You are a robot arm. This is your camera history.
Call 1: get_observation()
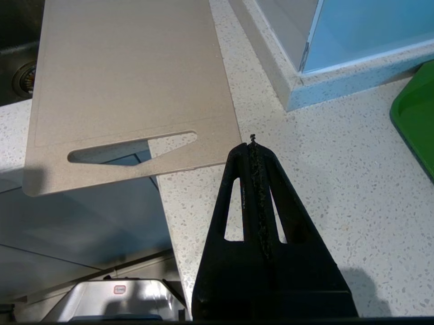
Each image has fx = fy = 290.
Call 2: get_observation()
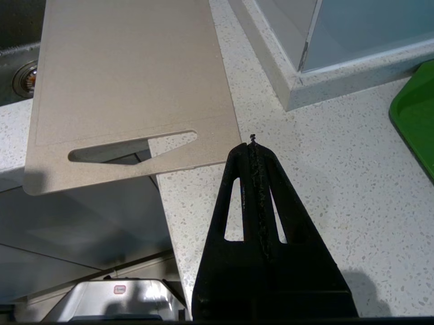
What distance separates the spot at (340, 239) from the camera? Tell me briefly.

Looks like 28.1 cm.

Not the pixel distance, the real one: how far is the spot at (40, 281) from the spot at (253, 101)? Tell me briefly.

Close to 89.8 cm.

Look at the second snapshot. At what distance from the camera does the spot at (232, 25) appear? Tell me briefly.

It's 40.6 cm away.

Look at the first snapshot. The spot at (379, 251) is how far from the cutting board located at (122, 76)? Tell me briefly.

Best guess: 35.6 cm.

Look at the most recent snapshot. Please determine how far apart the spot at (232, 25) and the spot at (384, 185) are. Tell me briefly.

I get 28.6 cm.

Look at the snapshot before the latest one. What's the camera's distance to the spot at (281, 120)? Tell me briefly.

Somewhere near 34.1 cm.

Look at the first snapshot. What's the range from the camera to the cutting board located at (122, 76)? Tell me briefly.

Roughly 37.8 cm.

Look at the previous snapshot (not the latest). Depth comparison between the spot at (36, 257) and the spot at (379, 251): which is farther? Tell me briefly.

The spot at (36, 257) is deeper.

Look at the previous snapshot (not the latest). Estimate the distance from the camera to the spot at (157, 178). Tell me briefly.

About 32.1 cm from the camera.

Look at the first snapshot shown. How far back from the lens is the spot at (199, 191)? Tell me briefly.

31.2 cm, roughly.

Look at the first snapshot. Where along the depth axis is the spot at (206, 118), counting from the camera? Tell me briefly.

It's 34.5 cm away.

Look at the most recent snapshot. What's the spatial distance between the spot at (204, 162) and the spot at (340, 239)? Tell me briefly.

They're about 16.0 cm apart.

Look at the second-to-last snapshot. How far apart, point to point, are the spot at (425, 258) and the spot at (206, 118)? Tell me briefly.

Roughly 26.7 cm.

